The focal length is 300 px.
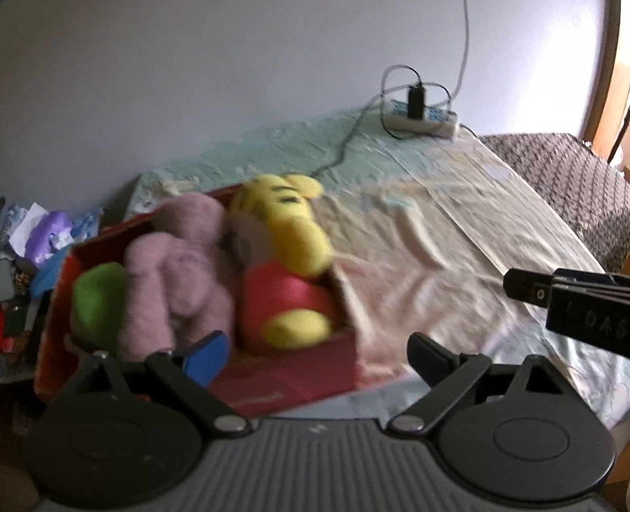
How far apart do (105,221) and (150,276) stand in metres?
0.555

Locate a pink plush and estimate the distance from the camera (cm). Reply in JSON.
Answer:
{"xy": [177, 268], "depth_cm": 20.0}

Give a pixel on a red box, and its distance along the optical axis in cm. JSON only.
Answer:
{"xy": [295, 382], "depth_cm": 21.1}

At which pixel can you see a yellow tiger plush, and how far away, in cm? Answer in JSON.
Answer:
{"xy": [287, 256], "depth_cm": 21.6}

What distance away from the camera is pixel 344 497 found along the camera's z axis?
0.125 ft

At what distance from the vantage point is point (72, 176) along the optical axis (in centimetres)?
56.3

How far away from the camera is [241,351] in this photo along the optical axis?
0.220 metres

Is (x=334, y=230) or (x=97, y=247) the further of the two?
(x=334, y=230)

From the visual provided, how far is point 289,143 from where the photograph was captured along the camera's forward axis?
23.83 inches

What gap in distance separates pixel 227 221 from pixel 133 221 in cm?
13.3

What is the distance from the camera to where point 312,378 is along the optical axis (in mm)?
213

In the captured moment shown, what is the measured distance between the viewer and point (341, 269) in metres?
0.372

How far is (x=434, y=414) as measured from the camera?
6.0 centimetres

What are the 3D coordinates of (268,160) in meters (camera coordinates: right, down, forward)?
(-0.093, -0.189, 0.572)

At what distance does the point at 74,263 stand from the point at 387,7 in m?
0.747

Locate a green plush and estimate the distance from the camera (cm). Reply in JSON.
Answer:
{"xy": [98, 300], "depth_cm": 19.2}

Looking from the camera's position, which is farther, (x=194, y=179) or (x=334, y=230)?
(x=194, y=179)

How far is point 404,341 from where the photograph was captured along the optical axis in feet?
0.976

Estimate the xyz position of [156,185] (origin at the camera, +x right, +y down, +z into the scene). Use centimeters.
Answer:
(-33.5, -14.9, 56.5)

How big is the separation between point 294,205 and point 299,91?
1.668 ft
